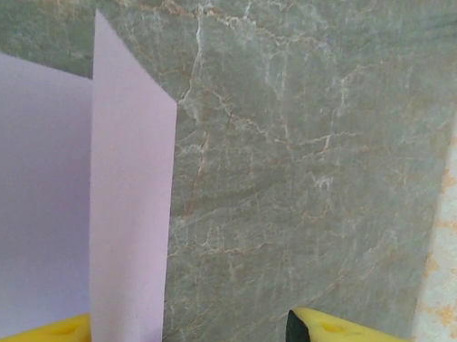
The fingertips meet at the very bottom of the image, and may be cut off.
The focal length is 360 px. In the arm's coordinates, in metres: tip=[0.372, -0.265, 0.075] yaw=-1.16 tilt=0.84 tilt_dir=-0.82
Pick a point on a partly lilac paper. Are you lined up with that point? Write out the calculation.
Partly lilac paper: at (133, 111)
Going straight down, the gripper lands at: (83, 267)
Error right in the picture ≈ 0.026 m
Error up in the picture ≈ 0.059 m
Picture right, in the arm's axes = (cos(yaw), sin(yaw)) = (cos(-1.16), sin(-1.16)) = (0.399, -0.917)
Picture up, in the arm's axes = (-sin(yaw), cos(yaw)) = (0.917, 0.399)
Move = error right × picture right + error up × picture up = 0.026 × (0.399, -0.917) + 0.059 × (0.917, 0.399) = (0.064, 0.000) m
Goal = tip + move = (0.372, -0.265) + (0.064, 0.000) = (0.436, -0.265) m
Length of the move = √(0.064² + 0.000²) = 0.064 m
Lined up (within 0.02 m)? 0.064 ≥ 0.02, so no
